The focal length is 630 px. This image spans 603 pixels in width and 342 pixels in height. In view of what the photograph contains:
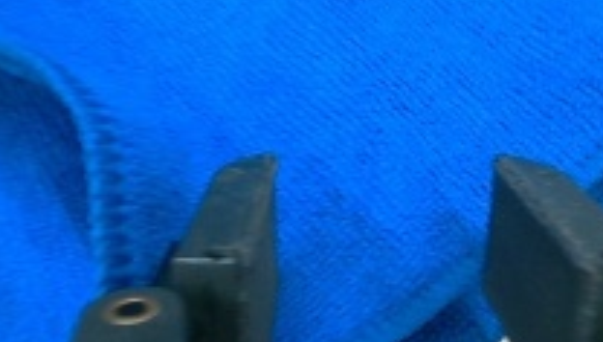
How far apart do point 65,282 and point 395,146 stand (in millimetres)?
66

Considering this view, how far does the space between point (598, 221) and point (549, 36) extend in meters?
0.072

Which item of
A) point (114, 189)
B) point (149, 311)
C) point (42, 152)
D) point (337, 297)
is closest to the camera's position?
point (149, 311)

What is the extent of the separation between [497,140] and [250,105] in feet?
0.161

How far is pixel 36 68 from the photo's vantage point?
0.366 feet

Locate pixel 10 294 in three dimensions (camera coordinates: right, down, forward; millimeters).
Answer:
(-53, 22, 116)

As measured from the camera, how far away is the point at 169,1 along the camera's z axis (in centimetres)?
14.6

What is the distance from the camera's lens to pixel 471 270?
0.110 metres

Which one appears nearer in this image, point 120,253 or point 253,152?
point 120,253

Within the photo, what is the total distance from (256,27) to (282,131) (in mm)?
31

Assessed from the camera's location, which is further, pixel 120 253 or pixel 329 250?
pixel 329 250

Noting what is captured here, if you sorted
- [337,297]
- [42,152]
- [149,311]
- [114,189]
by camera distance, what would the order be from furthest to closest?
[42,152] → [337,297] → [114,189] → [149,311]

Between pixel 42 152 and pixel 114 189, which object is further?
pixel 42 152

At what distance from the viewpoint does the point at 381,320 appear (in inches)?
4.36

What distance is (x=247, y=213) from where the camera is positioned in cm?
7.7

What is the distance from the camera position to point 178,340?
6.1 cm

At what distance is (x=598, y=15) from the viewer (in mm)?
131

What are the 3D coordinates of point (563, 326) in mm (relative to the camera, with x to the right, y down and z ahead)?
(29, 17, 68)

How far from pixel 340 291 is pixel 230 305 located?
49mm

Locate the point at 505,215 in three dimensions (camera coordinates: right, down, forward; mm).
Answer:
(27, 6, 83)

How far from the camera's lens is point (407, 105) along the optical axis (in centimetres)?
12.9

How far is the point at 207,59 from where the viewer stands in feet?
0.432

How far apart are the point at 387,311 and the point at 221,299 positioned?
1.99 inches
